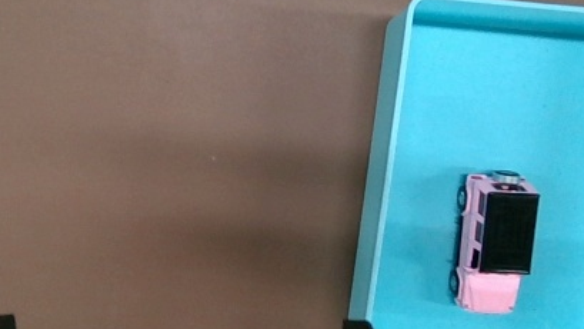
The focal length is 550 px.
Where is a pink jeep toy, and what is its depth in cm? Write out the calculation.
Location: (497, 202)
Opposite edges: (487, 311), (501, 170)
Size in pixels = √((501 − 487)² + (311 − 170)²) = 142 px
True size ≈ 12.7 cm
Depth = focal length × true size / size in pixels = 550 × 12.7 / 142 = 49.2 cm
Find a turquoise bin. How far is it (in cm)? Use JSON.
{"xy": [551, 93], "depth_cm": 49.1}
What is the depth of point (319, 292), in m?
0.53
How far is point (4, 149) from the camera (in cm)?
52.5
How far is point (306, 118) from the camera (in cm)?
50.5
